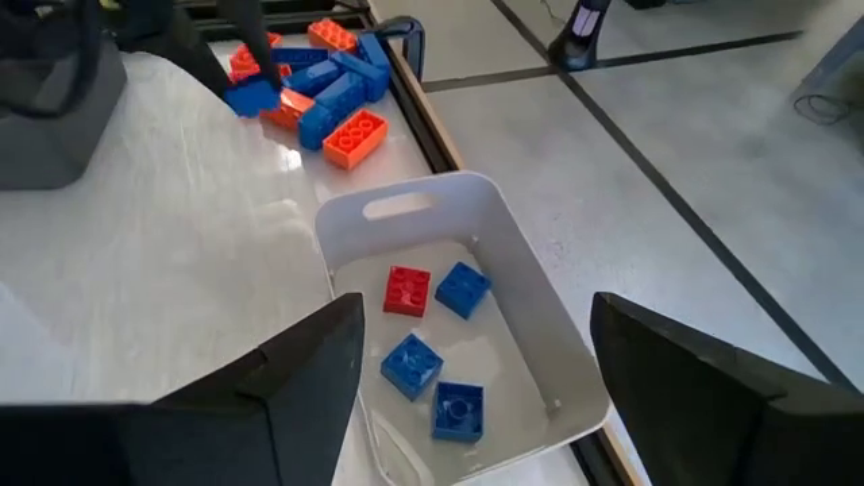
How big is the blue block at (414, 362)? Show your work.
Physical size ≈ 3.4 cm
Endpoints: (395, 384), (429, 347)
Size in the image = √((429 − 395)² + (384 − 347)²) = 50 px
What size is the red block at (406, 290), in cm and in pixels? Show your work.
Physical size ≈ 3.5 cm
Endpoints: (403, 313), (410, 269)
Size in the image = √((410 − 403)² + (313 − 269)²) = 45 px
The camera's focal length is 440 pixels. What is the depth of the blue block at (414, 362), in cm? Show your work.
Depth = focal length × physical size ÷ size in the image = 440 × 3.4 ÷ 50 = 29.9 cm
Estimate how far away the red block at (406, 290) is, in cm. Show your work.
Depth = focal length × physical size ÷ size in the image = 440 × 3.5 ÷ 45 = 34.2 cm
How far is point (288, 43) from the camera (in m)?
0.54
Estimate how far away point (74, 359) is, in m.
0.30
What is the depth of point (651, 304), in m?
1.35
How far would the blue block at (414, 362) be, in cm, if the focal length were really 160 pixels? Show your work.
Depth = focal length × physical size ÷ size in the image = 160 × 3.4 ÷ 50 = 10.9 cm
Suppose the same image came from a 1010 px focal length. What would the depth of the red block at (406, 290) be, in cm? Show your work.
Depth = focal length × physical size ÷ size in the image = 1010 × 3.5 ÷ 45 = 78.6 cm
